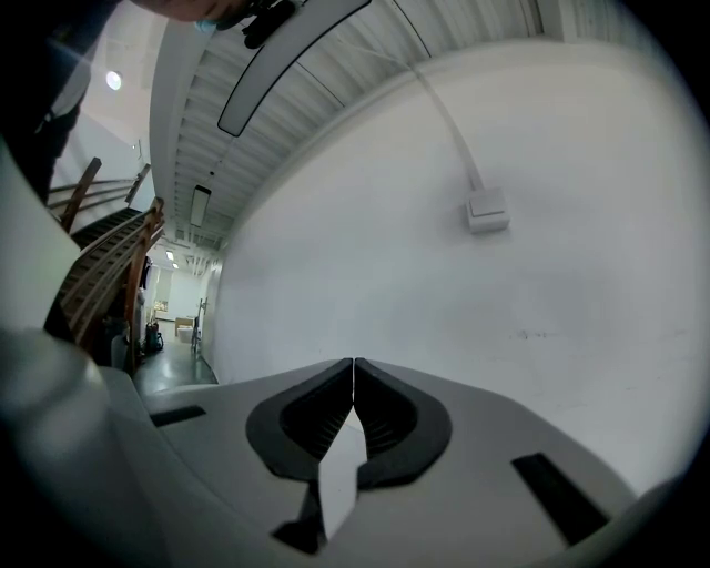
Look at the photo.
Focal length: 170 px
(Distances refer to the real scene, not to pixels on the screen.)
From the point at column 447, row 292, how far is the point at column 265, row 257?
104.9 centimeters.
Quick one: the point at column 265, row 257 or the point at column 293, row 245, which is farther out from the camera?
The point at column 265, row 257.
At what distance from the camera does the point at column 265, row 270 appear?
97.2 centimeters.
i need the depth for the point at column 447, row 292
34.1 centimeters.
